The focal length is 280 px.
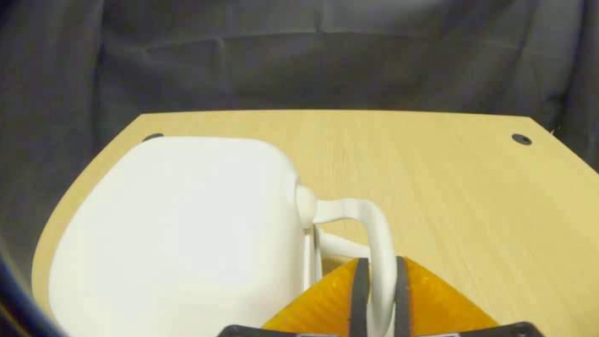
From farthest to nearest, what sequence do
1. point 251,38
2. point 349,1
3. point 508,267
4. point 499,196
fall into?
point 251,38 > point 349,1 > point 499,196 > point 508,267

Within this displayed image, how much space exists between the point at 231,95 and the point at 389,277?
968 millimetres

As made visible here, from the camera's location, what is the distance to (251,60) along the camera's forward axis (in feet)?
2.89

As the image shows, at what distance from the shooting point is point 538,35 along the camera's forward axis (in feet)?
1.91

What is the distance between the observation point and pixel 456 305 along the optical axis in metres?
0.09

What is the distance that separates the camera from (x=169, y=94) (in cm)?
100.0

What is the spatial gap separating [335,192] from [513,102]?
2.959ft

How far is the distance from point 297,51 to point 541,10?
0.94 meters

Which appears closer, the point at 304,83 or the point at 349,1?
the point at 349,1

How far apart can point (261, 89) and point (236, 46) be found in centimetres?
20.6

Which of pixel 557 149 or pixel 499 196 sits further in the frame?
pixel 557 149

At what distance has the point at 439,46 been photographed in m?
0.73

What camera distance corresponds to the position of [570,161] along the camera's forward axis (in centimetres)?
40.4

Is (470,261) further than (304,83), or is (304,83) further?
(304,83)

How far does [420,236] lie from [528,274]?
17.1 cm

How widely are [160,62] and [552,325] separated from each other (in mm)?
1352

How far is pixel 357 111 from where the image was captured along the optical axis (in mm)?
699

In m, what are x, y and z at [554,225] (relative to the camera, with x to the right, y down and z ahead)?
(0.400, 0.121, 0.285)

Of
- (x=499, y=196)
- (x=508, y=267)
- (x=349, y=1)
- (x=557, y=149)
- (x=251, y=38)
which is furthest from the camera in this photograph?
(x=251, y=38)

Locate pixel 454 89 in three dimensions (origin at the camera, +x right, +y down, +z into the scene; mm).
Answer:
(544, -325, 818)

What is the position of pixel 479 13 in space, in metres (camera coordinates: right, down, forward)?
(0.566, -0.604, 0.620)

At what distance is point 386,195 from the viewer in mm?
418

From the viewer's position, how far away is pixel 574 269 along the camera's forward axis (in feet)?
0.68
